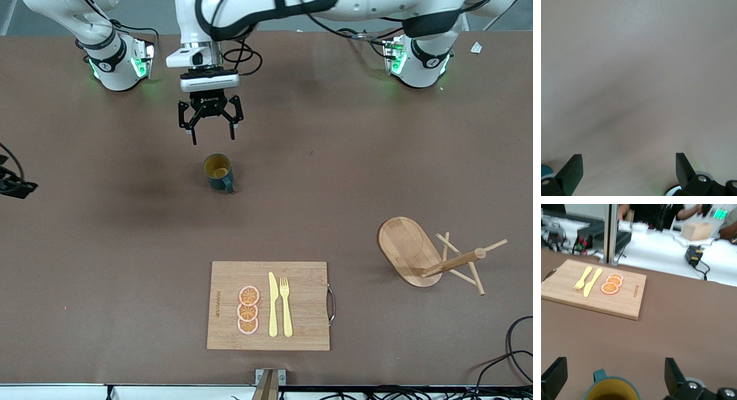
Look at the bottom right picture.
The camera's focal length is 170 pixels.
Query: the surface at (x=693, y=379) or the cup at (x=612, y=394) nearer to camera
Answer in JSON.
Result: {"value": "cup at (x=612, y=394)"}
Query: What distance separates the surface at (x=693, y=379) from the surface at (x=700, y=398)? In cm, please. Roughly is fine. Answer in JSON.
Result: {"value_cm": 31}
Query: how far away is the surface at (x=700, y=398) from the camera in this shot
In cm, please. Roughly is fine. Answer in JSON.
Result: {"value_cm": 10}
